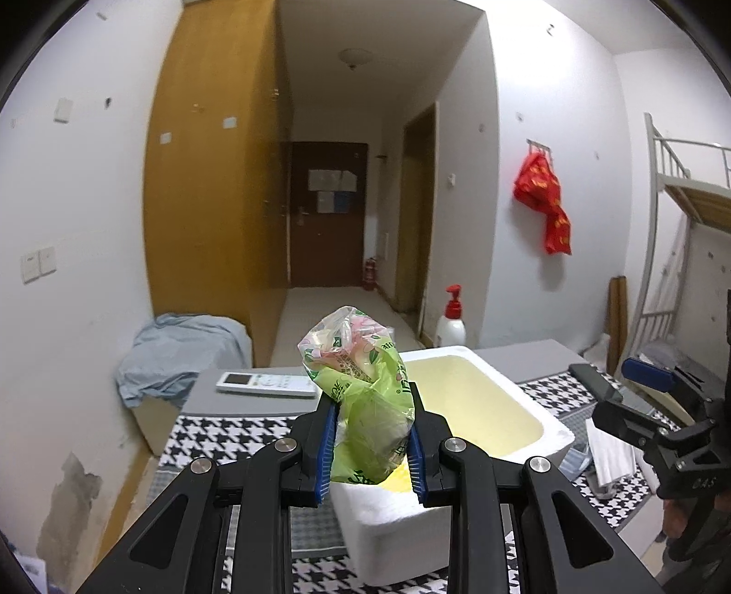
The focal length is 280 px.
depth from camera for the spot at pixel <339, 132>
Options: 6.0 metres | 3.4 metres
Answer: 3.4 metres
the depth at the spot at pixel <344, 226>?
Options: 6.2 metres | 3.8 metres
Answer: 3.8 metres
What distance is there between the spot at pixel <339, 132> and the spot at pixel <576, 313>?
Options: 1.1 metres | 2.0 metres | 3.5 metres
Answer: 3.5 metres
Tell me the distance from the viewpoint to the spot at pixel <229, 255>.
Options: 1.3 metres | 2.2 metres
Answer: 1.3 metres
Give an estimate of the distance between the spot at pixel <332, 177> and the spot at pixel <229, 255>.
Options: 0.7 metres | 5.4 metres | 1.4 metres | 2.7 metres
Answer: 2.7 metres
